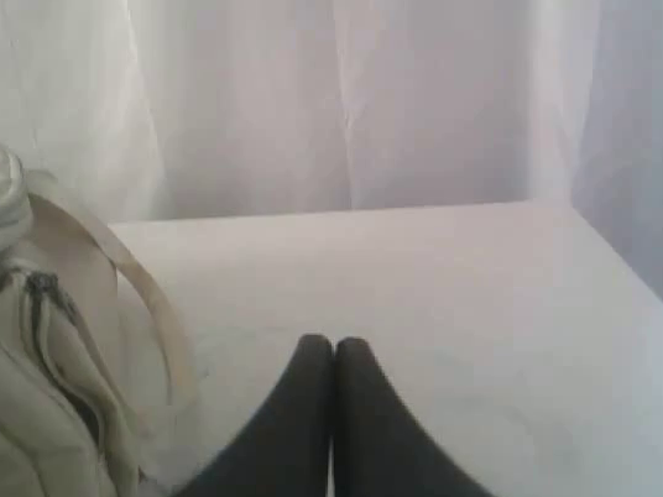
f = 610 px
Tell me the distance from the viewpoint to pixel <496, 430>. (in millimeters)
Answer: roughly 394 mm
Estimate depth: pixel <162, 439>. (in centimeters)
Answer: roughly 40.5 cm
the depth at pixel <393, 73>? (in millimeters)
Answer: roughly 726 mm
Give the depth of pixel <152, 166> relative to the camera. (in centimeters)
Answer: roughly 79.6 cm
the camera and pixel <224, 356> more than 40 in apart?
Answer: no
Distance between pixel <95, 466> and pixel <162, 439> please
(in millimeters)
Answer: roughly 143 mm
